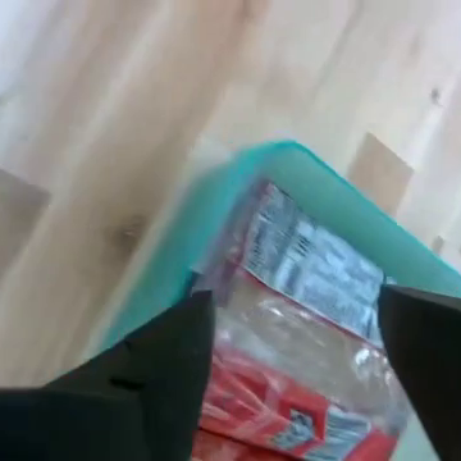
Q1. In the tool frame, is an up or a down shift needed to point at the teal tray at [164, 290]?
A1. down

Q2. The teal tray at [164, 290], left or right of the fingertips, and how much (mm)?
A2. left 57

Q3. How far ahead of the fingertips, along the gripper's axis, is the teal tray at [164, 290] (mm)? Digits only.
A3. 89

